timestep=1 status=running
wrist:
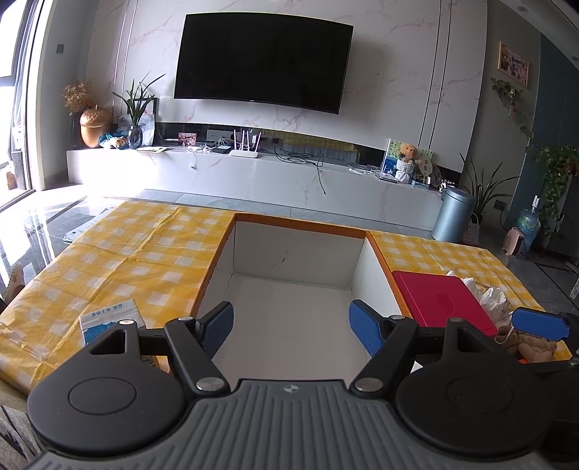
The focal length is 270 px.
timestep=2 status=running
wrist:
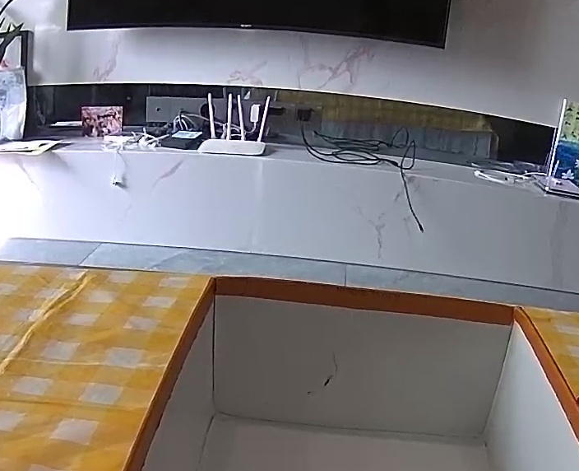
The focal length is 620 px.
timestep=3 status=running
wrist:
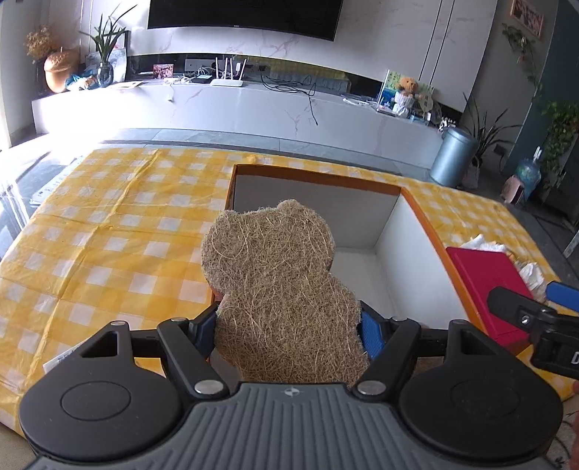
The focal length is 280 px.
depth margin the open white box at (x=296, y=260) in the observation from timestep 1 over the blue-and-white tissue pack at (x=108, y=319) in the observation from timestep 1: 0.23 m.
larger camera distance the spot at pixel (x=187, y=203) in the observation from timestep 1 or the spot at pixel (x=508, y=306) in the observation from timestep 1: The spot at pixel (x=187, y=203) in the observation from timestep 1.
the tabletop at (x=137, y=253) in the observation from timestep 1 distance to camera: 0.45 m.
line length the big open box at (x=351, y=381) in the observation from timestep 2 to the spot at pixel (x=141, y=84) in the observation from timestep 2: 1.76 m.
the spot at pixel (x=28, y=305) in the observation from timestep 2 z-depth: 0.59 m.
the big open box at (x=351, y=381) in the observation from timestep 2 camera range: 0.40 m.
